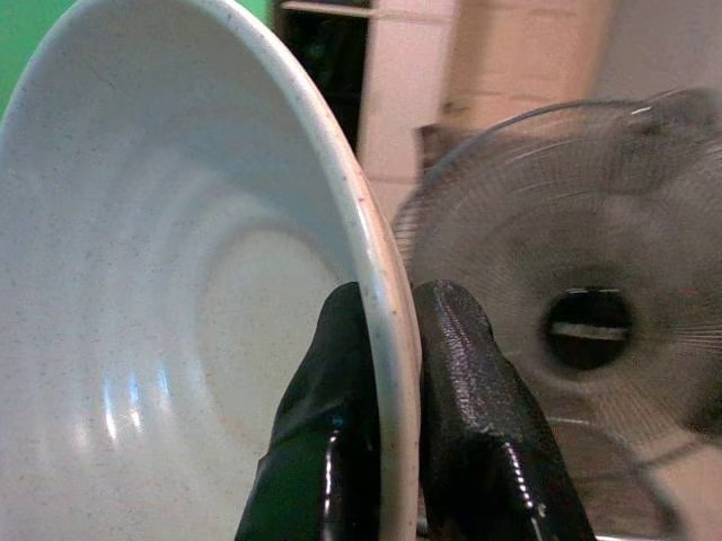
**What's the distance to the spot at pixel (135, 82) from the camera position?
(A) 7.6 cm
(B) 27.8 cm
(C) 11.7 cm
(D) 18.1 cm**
(C) 11.7 cm

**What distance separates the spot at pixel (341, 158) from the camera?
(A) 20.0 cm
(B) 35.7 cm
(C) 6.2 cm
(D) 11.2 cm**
(C) 6.2 cm

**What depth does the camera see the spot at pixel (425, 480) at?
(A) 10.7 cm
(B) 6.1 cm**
(B) 6.1 cm

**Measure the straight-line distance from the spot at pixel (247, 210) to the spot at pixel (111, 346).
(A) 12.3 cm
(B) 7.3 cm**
(B) 7.3 cm

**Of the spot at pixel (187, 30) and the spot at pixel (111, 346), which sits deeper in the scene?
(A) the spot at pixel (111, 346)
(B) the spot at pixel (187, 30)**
(A) the spot at pixel (111, 346)

